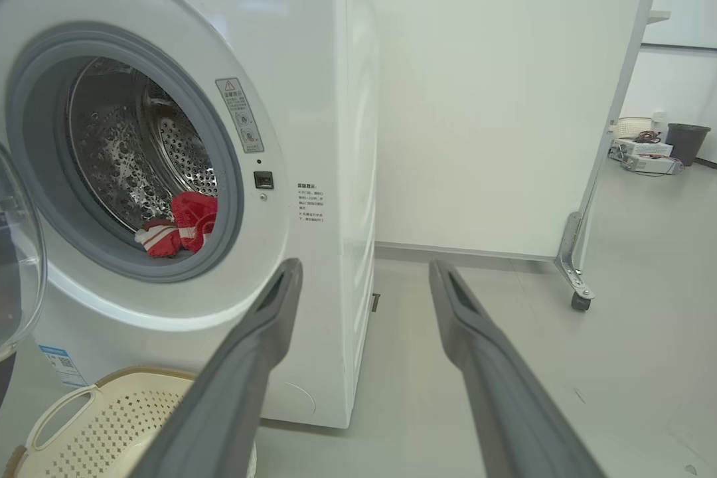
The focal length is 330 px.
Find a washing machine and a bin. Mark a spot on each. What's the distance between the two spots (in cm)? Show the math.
Washing machine: pixel (320, 133), depth ≈ 31.2 cm
Bin: pixel (685, 142), depth ≈ 212.0 cm
Difference across the image ≈ 237.5 cm
Depth difference = 212.0 - 31.2 = 180.8 cm
Total distance = √(difference across the image² + depth difference²) = √(237.5² + 180.8²) = 298.5 cm
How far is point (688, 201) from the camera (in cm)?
157.2
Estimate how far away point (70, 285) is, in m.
0.47
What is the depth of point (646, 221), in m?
1.36
